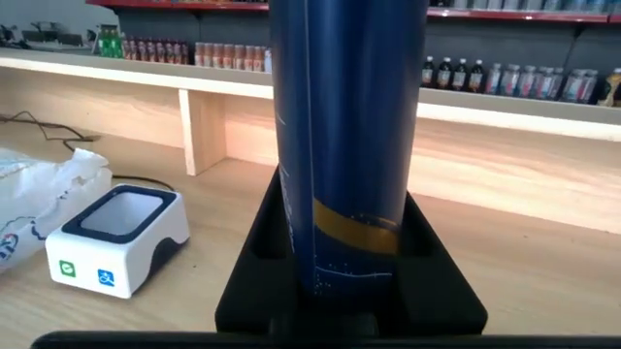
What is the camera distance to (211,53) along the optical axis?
84.96 inches

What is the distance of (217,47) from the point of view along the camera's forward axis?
2.136 metres

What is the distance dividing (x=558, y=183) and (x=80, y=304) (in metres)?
0.582

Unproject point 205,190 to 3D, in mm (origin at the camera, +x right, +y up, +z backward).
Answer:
(-162, -27, -491)

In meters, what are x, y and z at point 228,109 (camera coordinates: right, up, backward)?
(-0.148, 0.118, -0.578)

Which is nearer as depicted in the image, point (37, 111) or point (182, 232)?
point (182, 232)

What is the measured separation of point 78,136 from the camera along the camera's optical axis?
699 millimetres

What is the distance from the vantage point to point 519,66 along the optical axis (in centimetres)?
164.4

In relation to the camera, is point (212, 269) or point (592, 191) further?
point (592, 191)

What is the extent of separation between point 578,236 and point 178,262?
19.86 inches

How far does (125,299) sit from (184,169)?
30.3cm

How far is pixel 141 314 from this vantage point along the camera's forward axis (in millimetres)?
274

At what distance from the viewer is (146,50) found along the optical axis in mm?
2222

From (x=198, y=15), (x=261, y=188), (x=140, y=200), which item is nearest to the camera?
(x=140, y=200)

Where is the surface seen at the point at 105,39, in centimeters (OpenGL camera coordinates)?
(-141.3, 92.8, -217.2)

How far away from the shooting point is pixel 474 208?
47.4 cm

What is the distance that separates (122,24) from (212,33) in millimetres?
798

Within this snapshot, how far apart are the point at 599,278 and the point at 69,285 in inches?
21.69

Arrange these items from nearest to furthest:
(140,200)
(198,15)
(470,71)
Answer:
(140,200) → (470,71) → (198,15)

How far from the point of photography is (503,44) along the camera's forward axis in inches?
69.71

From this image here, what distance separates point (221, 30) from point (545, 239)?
2376mm

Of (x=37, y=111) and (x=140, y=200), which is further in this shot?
(x=37, y=111)

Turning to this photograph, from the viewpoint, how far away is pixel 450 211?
0.462 metres
